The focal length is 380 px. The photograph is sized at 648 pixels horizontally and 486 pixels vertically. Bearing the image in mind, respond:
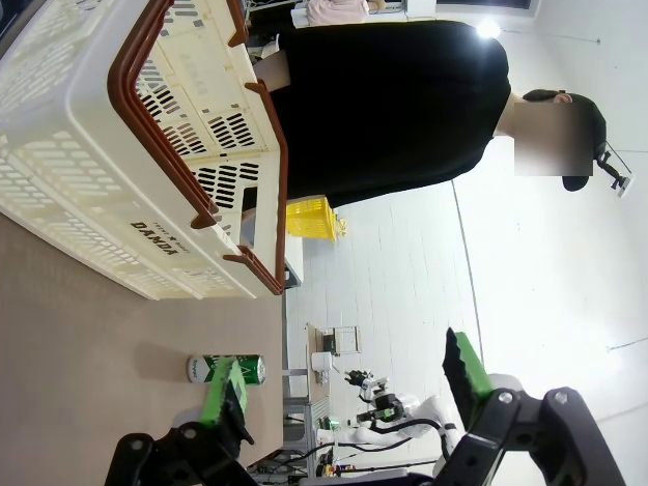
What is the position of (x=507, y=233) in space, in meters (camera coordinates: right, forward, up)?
(2.155, 4.065, 0.115)

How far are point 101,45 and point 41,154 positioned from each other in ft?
0.268

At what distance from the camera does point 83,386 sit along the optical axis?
0.340m

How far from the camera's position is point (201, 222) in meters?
0.288

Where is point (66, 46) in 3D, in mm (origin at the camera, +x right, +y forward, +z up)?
(-177, 190, 136)

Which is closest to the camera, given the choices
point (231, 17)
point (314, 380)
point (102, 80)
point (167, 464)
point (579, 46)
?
point (167, 464)

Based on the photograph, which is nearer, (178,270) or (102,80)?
(102,80)

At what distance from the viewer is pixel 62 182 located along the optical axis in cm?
22.7

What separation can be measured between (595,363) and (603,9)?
455.1 centimetres

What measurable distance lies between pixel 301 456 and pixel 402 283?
7.639ft

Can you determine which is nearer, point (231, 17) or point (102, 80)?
point (102, 80)

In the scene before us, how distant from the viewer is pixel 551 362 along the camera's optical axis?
11.555 ft

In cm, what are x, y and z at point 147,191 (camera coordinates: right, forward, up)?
(-12.3, 24.3, 3.7)

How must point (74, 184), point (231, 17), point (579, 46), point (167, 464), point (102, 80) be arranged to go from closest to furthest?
point (167, 464)
point (102, 80)
point (74, 184)
point (231, 17)
point (579, 46)

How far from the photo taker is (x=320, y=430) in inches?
96.88

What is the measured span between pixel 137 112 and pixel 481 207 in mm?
4524

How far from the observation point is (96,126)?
6.84 inches

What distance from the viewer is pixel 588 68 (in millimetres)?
3918

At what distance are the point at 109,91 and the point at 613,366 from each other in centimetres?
492.8

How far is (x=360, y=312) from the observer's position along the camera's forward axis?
4.162m

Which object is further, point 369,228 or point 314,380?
point 369,228

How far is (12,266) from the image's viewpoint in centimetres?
26.2

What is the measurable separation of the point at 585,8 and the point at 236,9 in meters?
5.865
